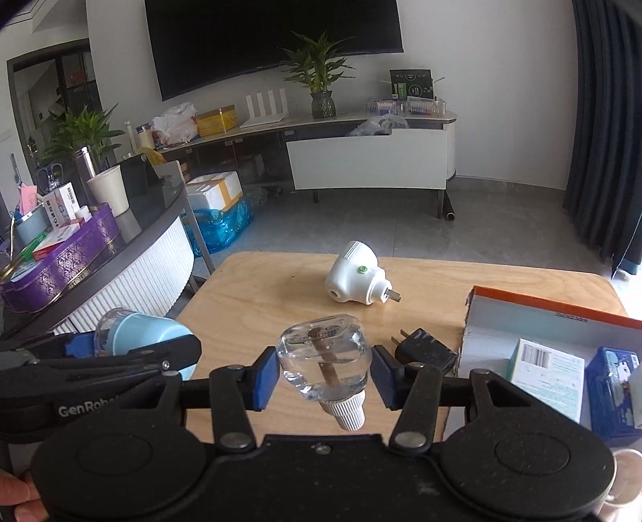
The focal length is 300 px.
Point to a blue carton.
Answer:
[614, 385]

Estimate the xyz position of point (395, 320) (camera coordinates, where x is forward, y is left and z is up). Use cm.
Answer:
(29.2, -7.2, -3.9)

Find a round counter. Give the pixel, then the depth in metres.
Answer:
(120, 257), 0.402 metres

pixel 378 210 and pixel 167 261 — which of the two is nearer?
pixel 167 261

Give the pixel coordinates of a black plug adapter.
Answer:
[425, 347]

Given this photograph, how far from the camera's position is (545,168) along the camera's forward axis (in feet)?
3.741

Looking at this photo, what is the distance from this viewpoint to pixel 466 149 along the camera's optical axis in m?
1.250

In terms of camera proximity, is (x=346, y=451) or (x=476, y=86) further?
(x=476, y=86)

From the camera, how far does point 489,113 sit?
1089mm

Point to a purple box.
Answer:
[60,269]

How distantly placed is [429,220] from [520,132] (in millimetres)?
697

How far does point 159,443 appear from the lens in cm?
5.0

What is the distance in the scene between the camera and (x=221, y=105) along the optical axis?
1.368m

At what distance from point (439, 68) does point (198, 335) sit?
1417mm

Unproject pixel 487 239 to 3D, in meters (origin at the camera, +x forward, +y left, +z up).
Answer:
(1.034, -0.640, 0.166)

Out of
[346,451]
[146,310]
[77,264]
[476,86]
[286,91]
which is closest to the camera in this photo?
[346,451]

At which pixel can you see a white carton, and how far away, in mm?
(547, 375), 174 mm

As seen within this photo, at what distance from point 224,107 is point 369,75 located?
78.0 cm

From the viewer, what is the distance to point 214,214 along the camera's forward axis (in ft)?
3.686

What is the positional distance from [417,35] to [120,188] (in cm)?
131.5

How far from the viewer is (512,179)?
4.135 ft

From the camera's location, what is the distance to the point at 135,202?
59.2cm

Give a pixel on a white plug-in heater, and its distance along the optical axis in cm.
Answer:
(354, 279), 29.6 cm
